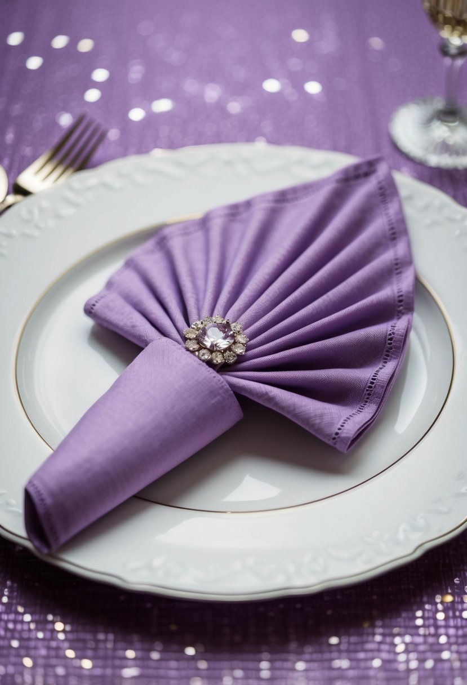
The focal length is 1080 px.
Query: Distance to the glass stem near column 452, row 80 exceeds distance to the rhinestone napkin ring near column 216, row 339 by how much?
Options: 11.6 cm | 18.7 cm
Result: 18.7 cm
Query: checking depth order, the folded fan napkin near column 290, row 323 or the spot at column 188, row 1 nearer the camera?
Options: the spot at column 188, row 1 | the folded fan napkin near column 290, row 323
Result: the folded fan napkin near column 290, row 323
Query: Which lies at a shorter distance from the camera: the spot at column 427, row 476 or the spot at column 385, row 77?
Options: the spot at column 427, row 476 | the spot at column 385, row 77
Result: the spot at column 427, row 476
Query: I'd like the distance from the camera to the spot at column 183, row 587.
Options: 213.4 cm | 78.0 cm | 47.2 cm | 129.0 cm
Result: 47.2 cm
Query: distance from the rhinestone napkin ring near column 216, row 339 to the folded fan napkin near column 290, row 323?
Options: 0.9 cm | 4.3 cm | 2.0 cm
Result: 4.3 cm
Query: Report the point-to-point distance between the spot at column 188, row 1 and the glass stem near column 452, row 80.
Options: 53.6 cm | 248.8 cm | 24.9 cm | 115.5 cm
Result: 24.9 cm
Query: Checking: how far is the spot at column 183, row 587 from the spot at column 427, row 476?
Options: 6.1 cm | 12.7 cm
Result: 12.7 cm
